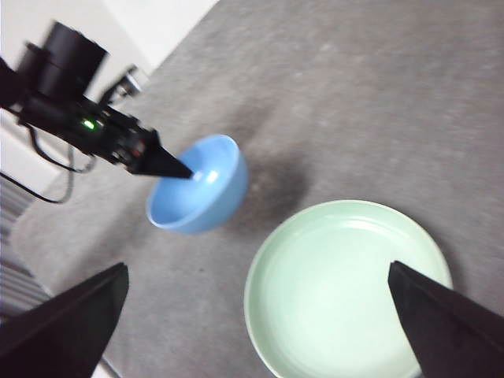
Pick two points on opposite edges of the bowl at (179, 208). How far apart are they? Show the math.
Physical size ≈ 12.1 cm
Edge pixels: (167, 229), (238, 147)
Apparent size = √((238 - 167)² + (229 - 147)²) = 108 px
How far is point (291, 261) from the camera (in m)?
0.40
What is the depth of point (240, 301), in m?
0.41
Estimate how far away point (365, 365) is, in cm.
31.8
